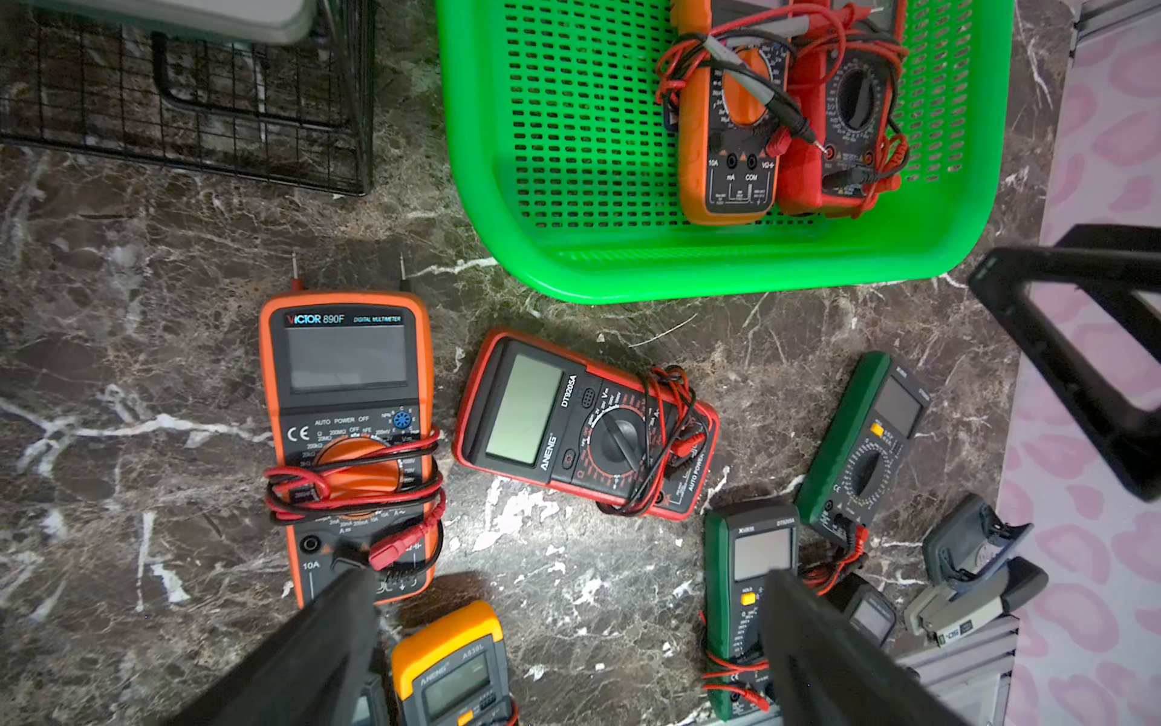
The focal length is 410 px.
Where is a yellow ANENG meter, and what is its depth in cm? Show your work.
Pixel: (452, 660)
Edge pixels: (394, 678), (507, 661)
Apparent span = sqrt((507 - 394)**2 + (678 - 661)**2) = 114 px
Physical span ~ 7.2 cm
Distance = focal length * physical span / apparent span = 410 * 7.2 / 114 = 25.9 cm
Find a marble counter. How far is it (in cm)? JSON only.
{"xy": [126, 250], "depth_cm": 20.9}
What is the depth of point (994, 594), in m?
0.447
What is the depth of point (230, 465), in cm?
23.5
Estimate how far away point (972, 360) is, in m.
0.460
